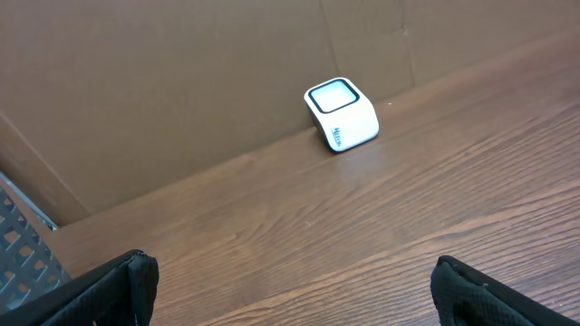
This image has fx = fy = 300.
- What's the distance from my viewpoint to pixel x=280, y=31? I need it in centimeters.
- about 54.3 cm
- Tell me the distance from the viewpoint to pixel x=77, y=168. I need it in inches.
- about 25.0 in
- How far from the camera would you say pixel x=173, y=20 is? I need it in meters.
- about 0.518 m
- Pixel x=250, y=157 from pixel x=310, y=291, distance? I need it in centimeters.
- about 36.1 cm
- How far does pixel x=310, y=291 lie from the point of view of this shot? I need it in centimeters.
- about 28.9 cm
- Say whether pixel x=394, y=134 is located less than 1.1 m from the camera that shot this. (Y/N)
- Y
